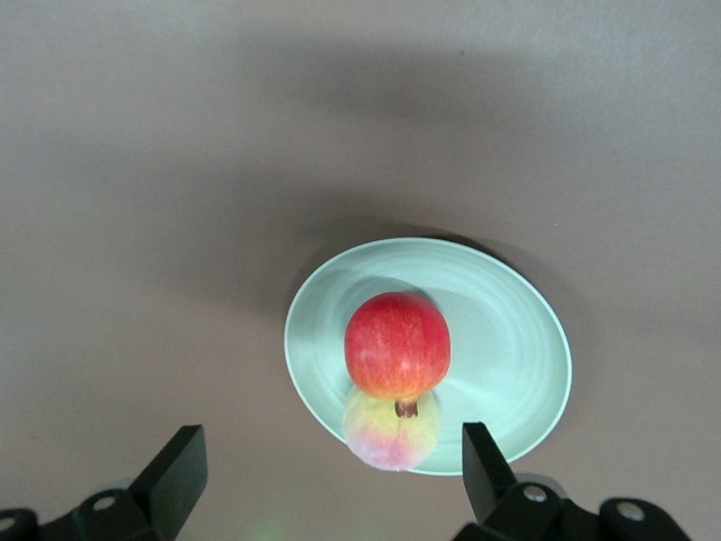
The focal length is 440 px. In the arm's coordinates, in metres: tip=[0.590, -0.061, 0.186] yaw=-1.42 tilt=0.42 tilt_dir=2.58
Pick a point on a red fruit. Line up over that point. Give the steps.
Red fruit: at (397, 333)
Going straight down, the gripper lands at: (414, 254)
Offset right in the image: about -0.001 m
Offset up in the image: about -0.033 m
Image right, in the arm's axes = (cos(yaw), sin(yaw)) = (cos(-1.42), sin(-1.42)) = (0.150, -0.989)
Image up, in the arm's axes = (-sin(yaw), cos(yaw)) = (0.989, 0.150)
Move = offset right * image right + offset up * image up = -0.001 * (0.150, -0.989) + (-0.033) * (0.989, 0.150) = (-0.033, -0.004) m
Target = tip + move = (0.590, -0.061) + (-0.033, -0.004) = (0.557, -0.065) m
Length of the move = sqrt((-0.033)^2 + (-0.004)^2) = 0.033 m
Lined up before the move (within 0.02 m)? 0.033 >= 0.02, so no
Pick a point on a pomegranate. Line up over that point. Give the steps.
Pomegranate: at (391, 444)
Going straight down, the gripper lands at: (414, 254)
Offset right in the image: about -0.003 m
Offset up in the image: about -0.132 m
Image right, in the arm's axes = (cos(yaw), sin(yaw)) = (cos(-1.42), sin(-1.42)) = (0.150, -0.989)
Image up, in the arm's axes = (-sin(yaw), cos(yaw)) = (0.989, 0.150)
Move = offset right * image right + offset up * image up = -0.003 * (0.150, -0.989) + (-0.132) * (0.989, 0.150) = (-0.131, -0.017) m
Target = tip + move = (0.590, -0.061) + (-0.131, -0.017) = (0.459, -0.078) m
Length of the move = sqrt((-0.131)^2 + (-0.017)^2) = 0.132 m
Lined up before the move (within 0.02 m)? 0.132 >= 0.02, so no
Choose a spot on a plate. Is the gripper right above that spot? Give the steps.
Plate: at (507, 380)
Going straight down, the gripper lands at: (414, 254)
Offset right in the image: about 0.079 m
Offset up in the image: about -0.102 m
Image right, in the arm's axes = (cos(yaw), sin(yaw)) = (cos(-1.42), sin(-1.42)) = (0.150, -0.989)
Image up, in the arm's axes = (-sin(yaw), cos(yaw)) = (0.989, 0.150)
Move = offset right * image right + offset up * image up = 0.079 * (0.150, -0.989) + (-0.102) * (0.989, 0.150) = (-0.089, -0.093) m
Target = tip + move = (0.590, -0.061) + (-0.089, -0.093) = (0.501, -0.154) m
Length of the move = sqrt((-0.089)^2 + (-0.093)^2) = 0.129 m
Lined up (within 0.02 m)? 0.129 >= 0.02, so no
